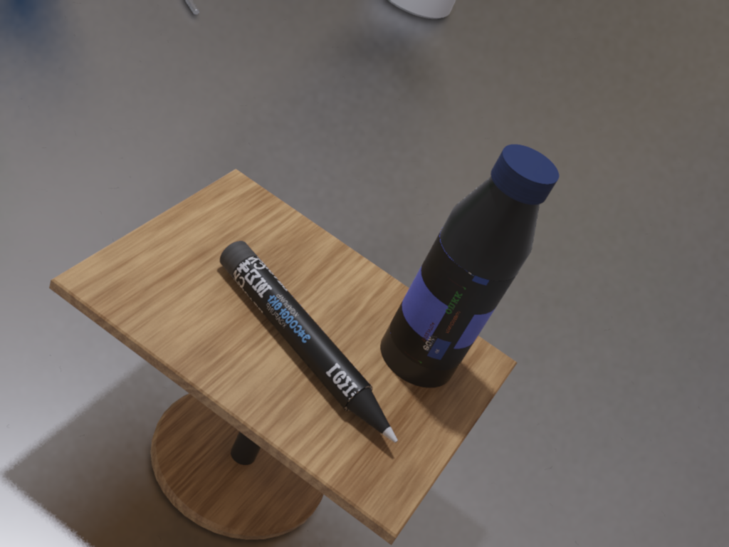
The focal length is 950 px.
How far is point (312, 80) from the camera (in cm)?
99.6
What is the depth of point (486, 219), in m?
0.460
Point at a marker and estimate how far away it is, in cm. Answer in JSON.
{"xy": [305, 335], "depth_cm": 49.7}
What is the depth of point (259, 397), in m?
0.477
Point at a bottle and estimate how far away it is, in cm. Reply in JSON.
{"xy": [468, 269], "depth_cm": 47.2}
